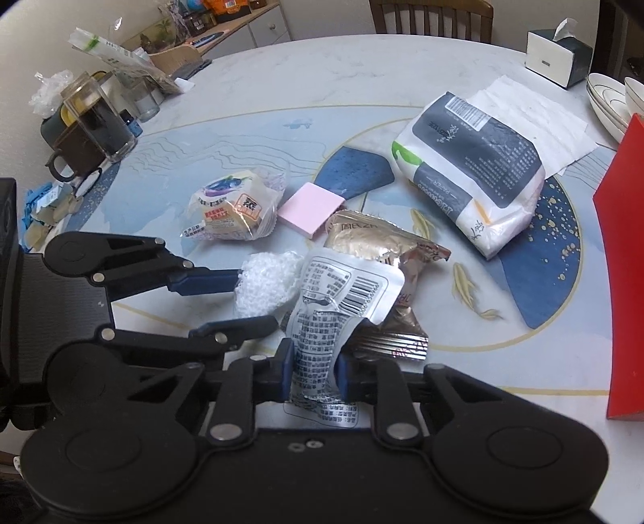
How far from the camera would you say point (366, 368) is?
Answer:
around 104 millimetres
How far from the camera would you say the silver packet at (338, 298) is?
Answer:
around 133 millimetres
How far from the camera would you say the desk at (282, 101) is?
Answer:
around 359 millimetres
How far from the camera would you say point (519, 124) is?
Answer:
around 247 millimetres
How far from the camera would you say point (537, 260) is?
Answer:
around 181 millimetres
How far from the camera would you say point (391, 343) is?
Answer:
around 155 millimetres
